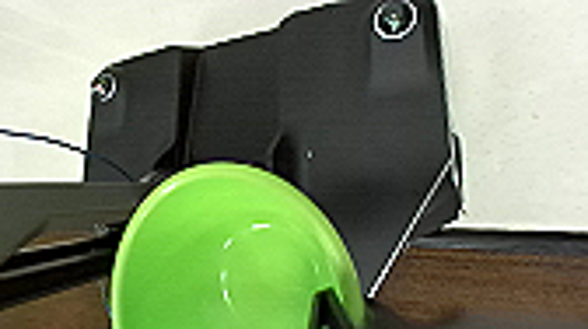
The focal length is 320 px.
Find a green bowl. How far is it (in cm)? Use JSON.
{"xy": [232, 250], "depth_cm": 17.5}
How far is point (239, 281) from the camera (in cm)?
17.2
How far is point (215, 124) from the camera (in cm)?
55.0
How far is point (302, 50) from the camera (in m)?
0.46
